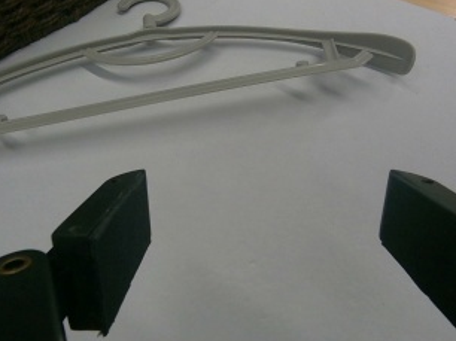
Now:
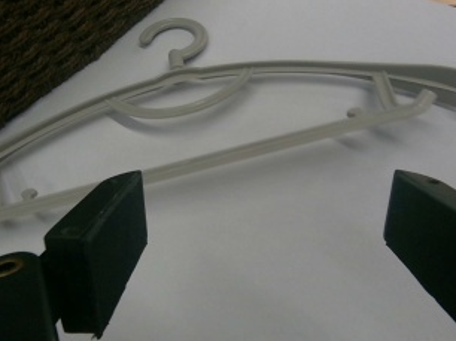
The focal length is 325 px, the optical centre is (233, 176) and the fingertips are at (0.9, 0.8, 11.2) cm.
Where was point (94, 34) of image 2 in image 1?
out of view
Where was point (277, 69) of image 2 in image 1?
[239, 33]
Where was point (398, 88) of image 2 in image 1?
[343, 55]
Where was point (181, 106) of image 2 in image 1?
[150, 56]
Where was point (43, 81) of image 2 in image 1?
[22, 31]
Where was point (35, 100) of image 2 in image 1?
[12, 51]
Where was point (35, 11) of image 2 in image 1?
out of view
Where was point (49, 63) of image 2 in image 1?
[30, 15]
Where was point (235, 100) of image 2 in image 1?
[200, 58]
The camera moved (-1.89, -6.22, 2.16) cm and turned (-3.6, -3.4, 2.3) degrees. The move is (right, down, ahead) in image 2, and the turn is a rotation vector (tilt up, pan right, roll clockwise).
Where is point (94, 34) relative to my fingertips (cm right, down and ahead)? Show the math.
Match in image 1: out of view, so can't triangulate
Depth ≈ 28.9 cm
Right of the camera ≈ -12.5 cm
Down from the camera ≈ -12.7 cm
From the fingertips = (right, down, depth) − fingertips = (-12.5, -12.7, 28.9) − (0.9, 0.8, 11.2) = (-13.4, -13.5, 17.7) cm
Between the fingers? no
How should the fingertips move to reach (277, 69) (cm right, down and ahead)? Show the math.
Match in image 1: (239, 33)
Lens distortion: small
Corrected for the turn = (239, 33) rotated by (3.6, 3.4, -2.3) degrees = (252, 7)
Disparity in y = 7 − 69 = -62 px
Pixels from centre = 7 − 176 = -169 px
Depth = (focal length × move down − pixels from centre × move ahead) / disparity = (325 × (-6.22) − (-169) × 2.16) / (-62) = (-2021.5 − (-365.04)) / (-62) = -1656.46 / (-62) = 26.7 cm
Right of the camera = (x − centre x) × depth / focal length = (277 − 233) × 26.7 / 325 = 3.6 cm
Down from the camera = (y − centre y) × depth / focal length = (69 − 176) × 26.7 / 325 = -8.8 cm
From the fingertips = (right, down, depth) − fingertips = (3.6, -8.8, 26.7) − (0.9, 0.8, 11.2) = (2.7, -9.6, 15.5) cm
Between the fingers? no
